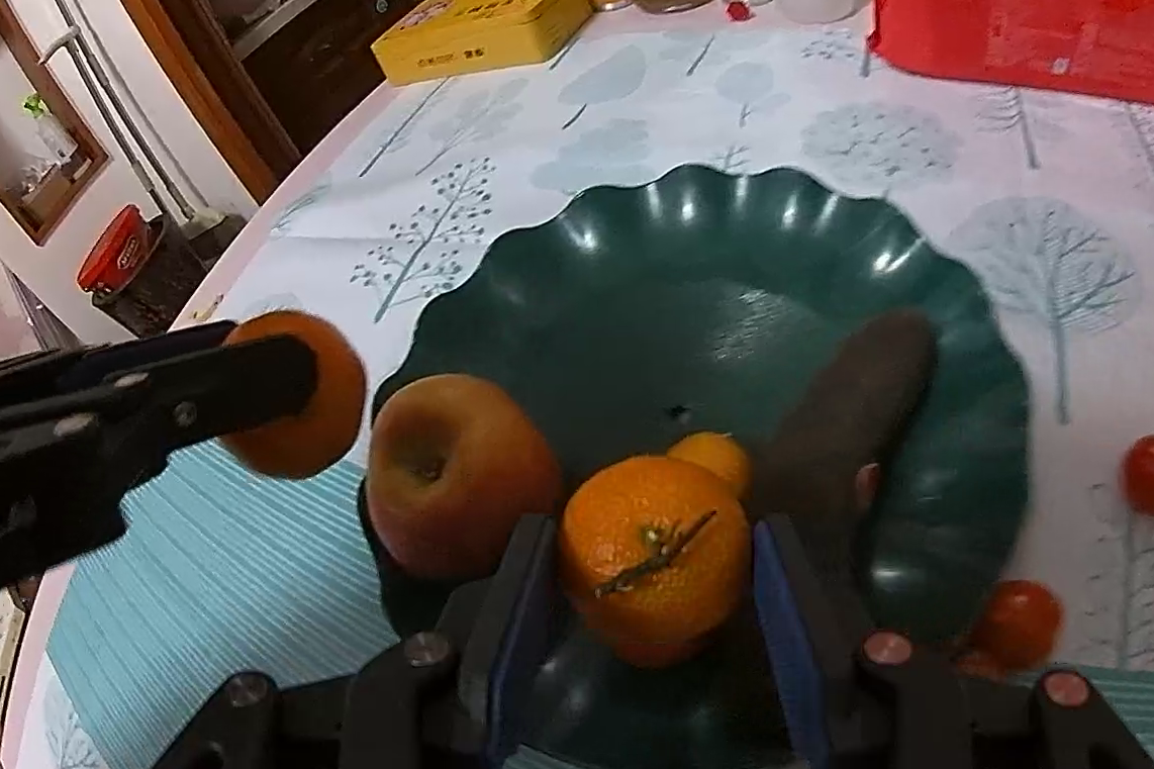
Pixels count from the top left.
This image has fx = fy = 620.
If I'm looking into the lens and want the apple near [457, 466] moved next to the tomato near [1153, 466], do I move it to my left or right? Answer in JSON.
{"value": "left"}
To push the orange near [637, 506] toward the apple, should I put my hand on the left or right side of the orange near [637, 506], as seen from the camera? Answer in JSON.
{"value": "right"}
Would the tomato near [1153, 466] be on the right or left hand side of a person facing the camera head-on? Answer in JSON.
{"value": "left"}
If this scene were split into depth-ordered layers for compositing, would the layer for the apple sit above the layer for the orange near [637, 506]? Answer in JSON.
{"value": "no"}
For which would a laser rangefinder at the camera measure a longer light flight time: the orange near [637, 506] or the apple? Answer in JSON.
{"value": "the apple"}
